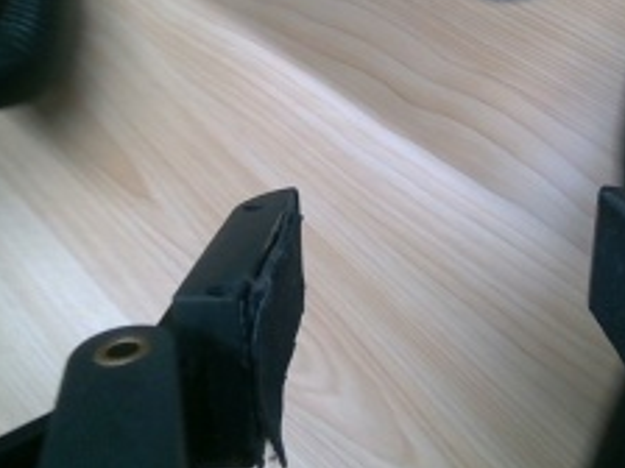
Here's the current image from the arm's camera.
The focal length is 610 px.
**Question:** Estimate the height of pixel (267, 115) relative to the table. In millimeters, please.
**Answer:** 0mm

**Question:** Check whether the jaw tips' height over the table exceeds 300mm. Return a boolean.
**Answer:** false

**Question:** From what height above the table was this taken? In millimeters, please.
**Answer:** 231mm

